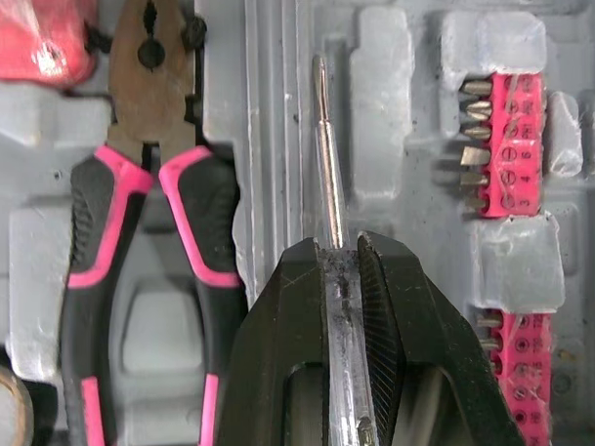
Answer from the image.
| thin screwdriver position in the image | (327, 171) |
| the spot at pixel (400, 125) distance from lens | 119 mm |
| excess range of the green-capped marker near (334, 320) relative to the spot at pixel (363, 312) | no green-capped marker in view |
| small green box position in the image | not in the image |
